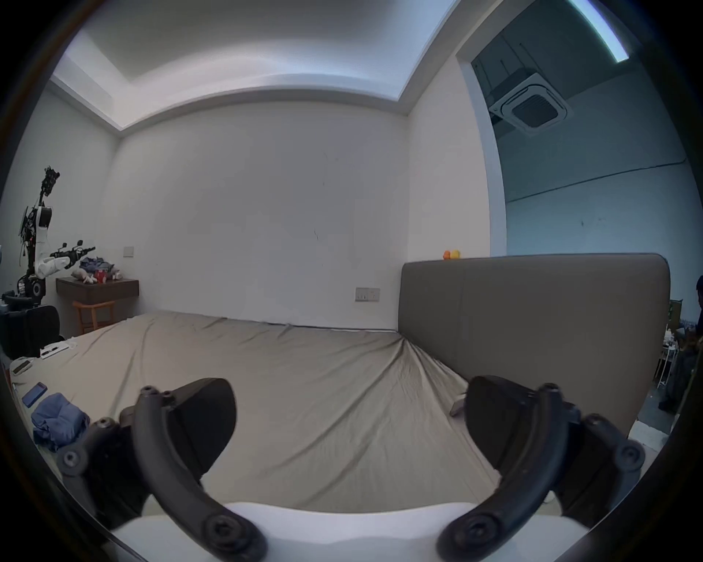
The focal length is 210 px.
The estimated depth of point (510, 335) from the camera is 0.50 m.
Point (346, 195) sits 1.43 m from the camera.
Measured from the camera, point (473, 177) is 0.77 m away.
